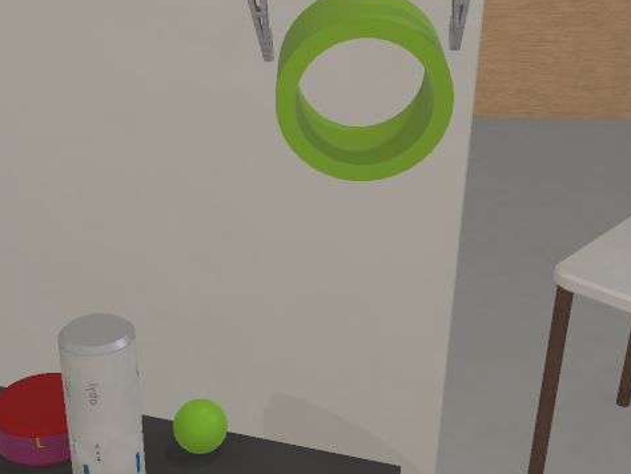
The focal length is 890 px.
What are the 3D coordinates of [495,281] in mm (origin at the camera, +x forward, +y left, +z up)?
(2445, -491, -121)

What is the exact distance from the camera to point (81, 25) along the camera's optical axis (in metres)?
0.839

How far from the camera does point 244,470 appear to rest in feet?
2.264

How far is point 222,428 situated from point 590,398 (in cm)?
144.2

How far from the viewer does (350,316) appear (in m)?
0.888

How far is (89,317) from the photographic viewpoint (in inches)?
24.87

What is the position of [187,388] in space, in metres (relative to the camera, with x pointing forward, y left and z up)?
(0.982, 0.142, -0.166)

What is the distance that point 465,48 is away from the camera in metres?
0.753

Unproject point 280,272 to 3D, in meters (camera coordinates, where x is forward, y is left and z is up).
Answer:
(0.890, 0.035, -0.035)

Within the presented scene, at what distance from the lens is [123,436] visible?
63.1 centimetres

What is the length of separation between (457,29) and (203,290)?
0.505m

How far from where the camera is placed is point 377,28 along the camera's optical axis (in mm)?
466

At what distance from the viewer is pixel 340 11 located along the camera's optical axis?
1.564ft

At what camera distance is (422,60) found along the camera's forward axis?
47.6cm
